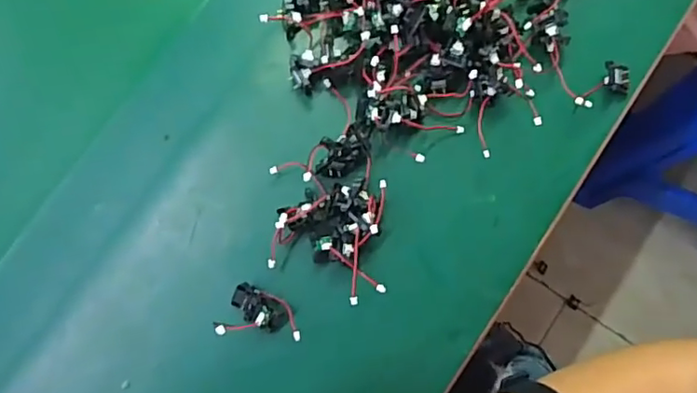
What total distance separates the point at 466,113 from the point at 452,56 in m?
0.042

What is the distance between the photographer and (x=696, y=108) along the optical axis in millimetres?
768

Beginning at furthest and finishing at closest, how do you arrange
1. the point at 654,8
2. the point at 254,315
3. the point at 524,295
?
the point at 524,295 > the point at 654,8 > the point at 254,315

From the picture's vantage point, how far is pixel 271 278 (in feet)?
1.297

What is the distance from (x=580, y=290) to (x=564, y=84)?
807 millimetres

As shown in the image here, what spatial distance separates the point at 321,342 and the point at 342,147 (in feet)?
0.438

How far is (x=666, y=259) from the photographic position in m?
1.106

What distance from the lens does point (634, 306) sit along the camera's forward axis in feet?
3.616

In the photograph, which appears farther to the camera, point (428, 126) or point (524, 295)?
point (524, 295)

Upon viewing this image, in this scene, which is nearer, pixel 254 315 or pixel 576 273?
pixel 254 315

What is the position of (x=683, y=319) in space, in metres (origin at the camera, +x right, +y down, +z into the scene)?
(0.662, 0.243, 1.092)

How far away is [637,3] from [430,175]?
0.663ft

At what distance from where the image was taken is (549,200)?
0.408 m

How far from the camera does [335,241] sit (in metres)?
0.385

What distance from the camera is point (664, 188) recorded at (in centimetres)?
96.0

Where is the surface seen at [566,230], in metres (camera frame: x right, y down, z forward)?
(0.432, 0.067, 1.115)

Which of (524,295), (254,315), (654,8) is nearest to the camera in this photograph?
(254,315)

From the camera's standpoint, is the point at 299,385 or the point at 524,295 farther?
the point at 524,295

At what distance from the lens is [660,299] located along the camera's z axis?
3.615ft

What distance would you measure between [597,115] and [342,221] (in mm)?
204

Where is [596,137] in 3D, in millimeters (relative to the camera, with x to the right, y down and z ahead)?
(182, -43, 414)

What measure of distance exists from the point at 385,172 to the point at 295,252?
0.279 feet

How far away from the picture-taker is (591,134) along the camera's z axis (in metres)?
0.413
